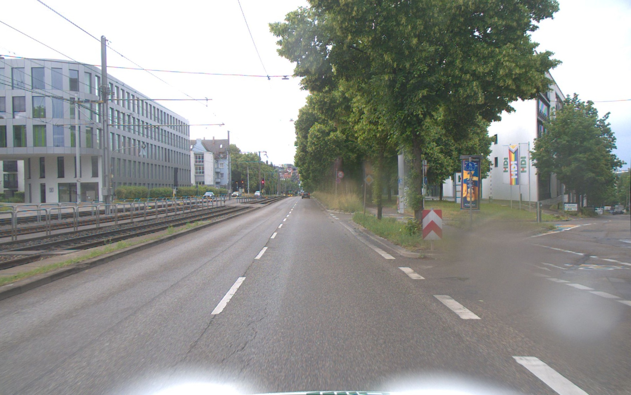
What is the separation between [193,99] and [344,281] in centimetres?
2906

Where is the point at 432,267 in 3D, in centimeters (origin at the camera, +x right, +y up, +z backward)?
(232, -144, -1105)

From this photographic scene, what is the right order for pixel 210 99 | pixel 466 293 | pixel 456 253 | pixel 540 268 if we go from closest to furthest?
pixel 466 293 < pixel 540 268 < pixel 456 253 < pixel 210 99

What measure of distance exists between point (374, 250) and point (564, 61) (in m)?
8.19

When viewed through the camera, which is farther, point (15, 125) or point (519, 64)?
point (15, 125)

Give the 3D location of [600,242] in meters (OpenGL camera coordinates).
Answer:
(9.74, -1.60, -18.45)

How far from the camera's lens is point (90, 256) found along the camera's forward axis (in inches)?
461

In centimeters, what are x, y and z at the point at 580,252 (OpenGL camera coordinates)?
(716, -153, -1461)

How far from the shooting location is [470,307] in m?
7.16

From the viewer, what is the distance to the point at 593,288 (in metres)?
8.76

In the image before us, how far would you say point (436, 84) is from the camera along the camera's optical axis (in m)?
15.1

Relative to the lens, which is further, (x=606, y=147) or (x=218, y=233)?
(x=606, y=147)

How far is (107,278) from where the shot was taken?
9.54 meters

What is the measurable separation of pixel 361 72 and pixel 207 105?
62.0 feet

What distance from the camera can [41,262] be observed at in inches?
459

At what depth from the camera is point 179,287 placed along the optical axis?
8553mm

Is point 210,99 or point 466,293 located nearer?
point 466,293

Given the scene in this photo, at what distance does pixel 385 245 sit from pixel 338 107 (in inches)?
521

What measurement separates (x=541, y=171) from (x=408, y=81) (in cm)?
5649

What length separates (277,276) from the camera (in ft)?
32.1

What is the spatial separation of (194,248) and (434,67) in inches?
334

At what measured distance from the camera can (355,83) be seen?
61.8ft

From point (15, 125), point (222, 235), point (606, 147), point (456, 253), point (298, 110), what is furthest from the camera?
point (15, 125)
